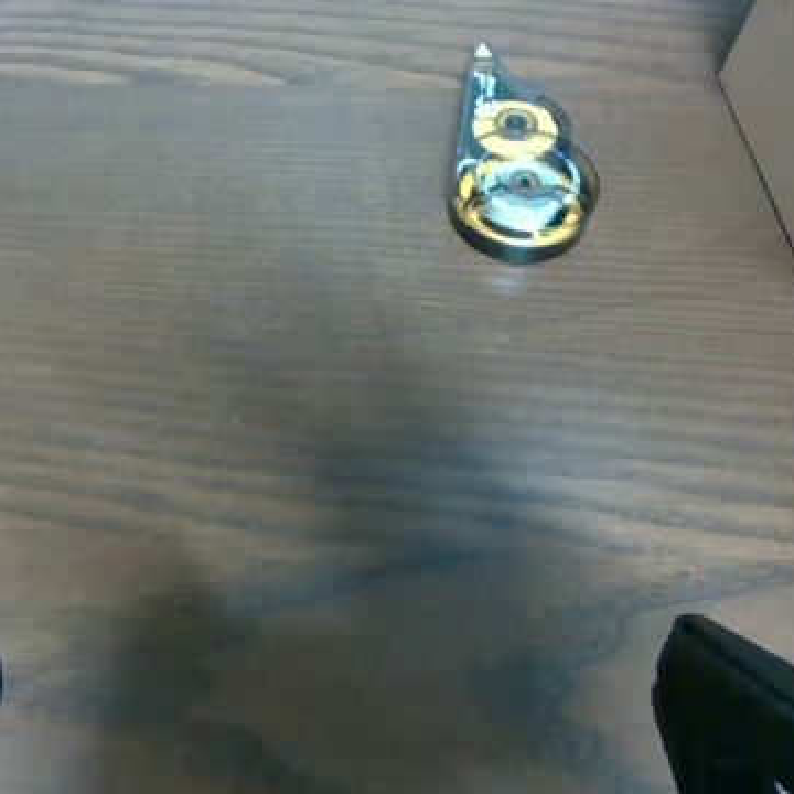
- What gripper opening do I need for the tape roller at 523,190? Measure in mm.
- 46 mm
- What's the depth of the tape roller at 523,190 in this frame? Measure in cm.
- 22.8 cm
